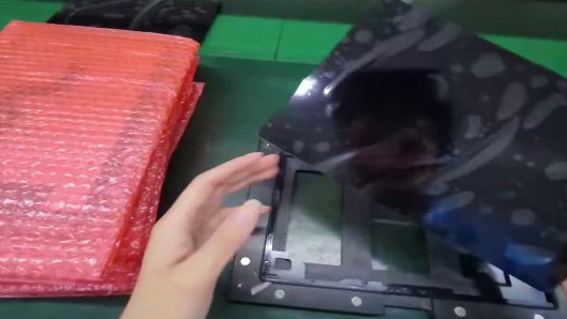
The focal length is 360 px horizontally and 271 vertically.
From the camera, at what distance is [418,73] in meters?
0.221

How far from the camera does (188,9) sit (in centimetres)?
51.0

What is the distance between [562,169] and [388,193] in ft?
0.356

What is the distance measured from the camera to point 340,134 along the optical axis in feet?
0.803

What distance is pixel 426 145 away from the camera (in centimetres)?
23.7

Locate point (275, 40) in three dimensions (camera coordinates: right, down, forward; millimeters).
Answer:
(-12, -230, 489)

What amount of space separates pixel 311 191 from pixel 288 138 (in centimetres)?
13.1

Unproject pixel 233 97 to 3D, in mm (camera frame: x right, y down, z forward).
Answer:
(-59, -97, 409)

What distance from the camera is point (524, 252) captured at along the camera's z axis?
24.9 cm

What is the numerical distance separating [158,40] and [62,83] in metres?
0.105

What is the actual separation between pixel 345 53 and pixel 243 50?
279mm

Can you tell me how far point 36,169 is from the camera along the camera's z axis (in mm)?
261

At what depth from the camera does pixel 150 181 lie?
293mm

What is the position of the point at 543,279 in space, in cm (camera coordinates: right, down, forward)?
(16.9, 10.1, 25.1)

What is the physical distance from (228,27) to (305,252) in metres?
0.414

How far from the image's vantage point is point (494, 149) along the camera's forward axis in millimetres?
230

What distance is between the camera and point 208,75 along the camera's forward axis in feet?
1.387
